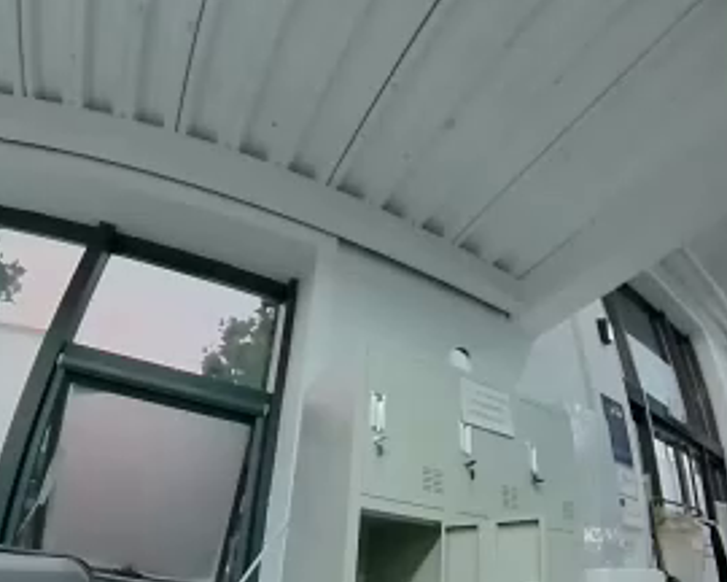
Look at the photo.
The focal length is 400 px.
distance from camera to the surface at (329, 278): 180 centimeters
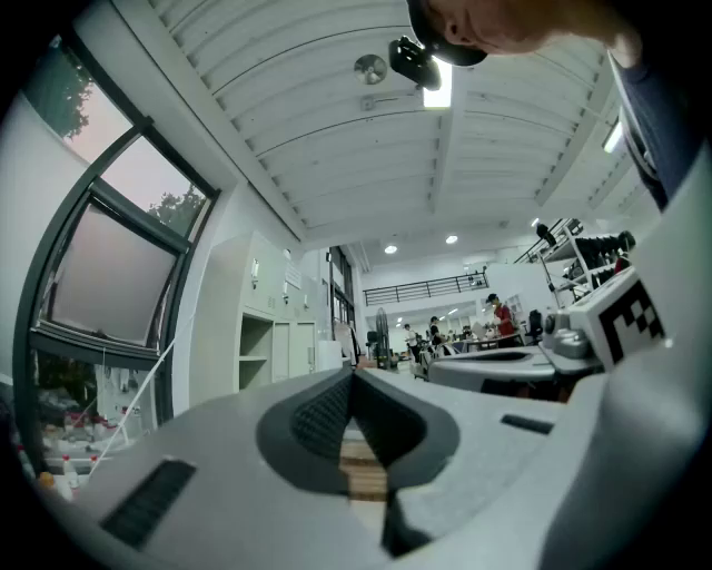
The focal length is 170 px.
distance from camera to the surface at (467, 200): 193 centimeters
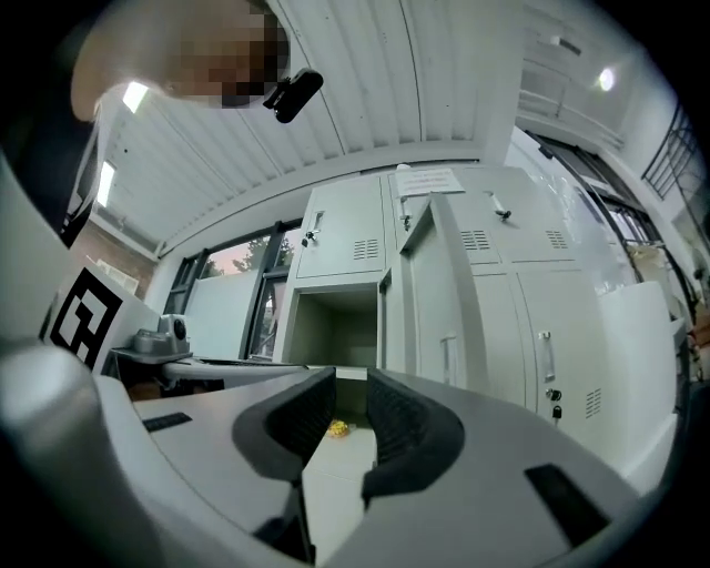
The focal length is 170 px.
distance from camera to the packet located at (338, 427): 41 centimeters
